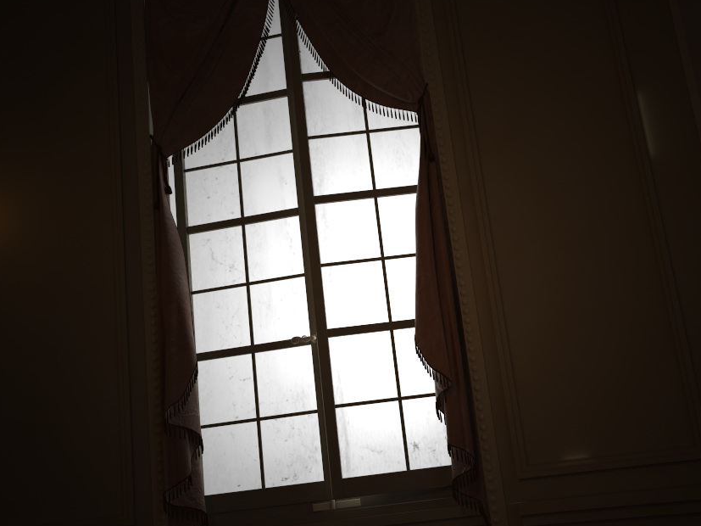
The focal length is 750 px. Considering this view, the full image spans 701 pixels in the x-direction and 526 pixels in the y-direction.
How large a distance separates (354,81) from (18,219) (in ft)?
5.29

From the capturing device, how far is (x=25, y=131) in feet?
11.6

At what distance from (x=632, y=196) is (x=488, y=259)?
1.96 ft

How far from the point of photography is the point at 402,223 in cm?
342

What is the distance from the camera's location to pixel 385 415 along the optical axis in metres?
3.19

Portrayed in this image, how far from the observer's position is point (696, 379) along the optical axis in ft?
8.27

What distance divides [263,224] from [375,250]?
23.0 inches

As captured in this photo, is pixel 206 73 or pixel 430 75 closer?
pixel 430 75

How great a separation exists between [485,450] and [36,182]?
2.28 meters

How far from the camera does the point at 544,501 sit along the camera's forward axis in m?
2.69

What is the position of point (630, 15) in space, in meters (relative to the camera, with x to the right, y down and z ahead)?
(1.08, -0.95, 2.89)

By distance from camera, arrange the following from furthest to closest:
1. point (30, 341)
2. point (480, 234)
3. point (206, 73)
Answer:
point (206, 73) → point (30, 341) → point (480, 234)

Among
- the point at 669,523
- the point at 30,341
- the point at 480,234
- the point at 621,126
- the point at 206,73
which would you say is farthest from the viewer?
the point at 206,73

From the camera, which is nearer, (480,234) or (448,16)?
(480,234)

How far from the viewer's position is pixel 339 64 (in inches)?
138

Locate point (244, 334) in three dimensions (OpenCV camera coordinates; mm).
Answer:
(-488, 332, 3496)

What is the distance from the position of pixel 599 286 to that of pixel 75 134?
7.94ft

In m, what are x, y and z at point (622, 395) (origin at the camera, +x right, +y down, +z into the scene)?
(0.99, 0.48, 2.66)

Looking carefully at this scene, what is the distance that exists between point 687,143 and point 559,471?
1278 millimetres

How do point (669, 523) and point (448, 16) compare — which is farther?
point (448, 16)

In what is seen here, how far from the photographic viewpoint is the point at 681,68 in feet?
8.95

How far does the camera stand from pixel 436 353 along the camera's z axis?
2.94m

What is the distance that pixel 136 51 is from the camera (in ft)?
12.1
